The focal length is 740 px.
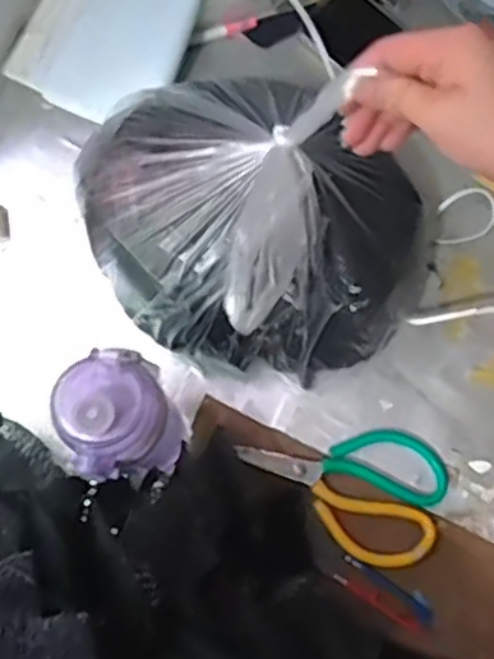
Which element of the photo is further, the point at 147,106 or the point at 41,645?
the point at 147,106

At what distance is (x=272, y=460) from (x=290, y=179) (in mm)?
241

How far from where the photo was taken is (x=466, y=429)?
0.634 metres

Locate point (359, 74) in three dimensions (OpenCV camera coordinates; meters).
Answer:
(0.063, -0.142, 0.408)

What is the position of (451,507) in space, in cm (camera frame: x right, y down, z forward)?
(16.9, 14.7, 61.8)

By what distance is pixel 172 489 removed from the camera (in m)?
0.536

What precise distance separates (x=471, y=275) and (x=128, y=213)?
0.314m

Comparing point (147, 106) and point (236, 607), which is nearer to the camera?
point (236, 607)

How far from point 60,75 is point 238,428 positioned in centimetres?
38.5

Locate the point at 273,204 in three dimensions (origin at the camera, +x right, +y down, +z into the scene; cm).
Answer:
(1.9, -8.6, 50.7)

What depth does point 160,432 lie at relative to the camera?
45.9 centimetres

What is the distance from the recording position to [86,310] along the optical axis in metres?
0.660

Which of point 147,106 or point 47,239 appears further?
point 47,239

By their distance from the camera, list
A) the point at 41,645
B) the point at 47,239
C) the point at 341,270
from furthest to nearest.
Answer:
the point at 47,239
the point at 341,270
the point at 41,645

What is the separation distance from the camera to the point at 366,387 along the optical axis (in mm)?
642

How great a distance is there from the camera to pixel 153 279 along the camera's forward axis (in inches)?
22.45

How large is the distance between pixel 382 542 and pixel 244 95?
37.8 cm

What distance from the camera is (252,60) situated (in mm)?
739

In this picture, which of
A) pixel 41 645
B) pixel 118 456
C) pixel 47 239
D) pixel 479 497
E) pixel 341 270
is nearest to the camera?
pixel 41 645

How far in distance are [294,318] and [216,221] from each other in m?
0.094

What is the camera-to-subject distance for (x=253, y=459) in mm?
621

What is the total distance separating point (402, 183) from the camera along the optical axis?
0.591 meters

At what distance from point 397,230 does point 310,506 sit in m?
0.236
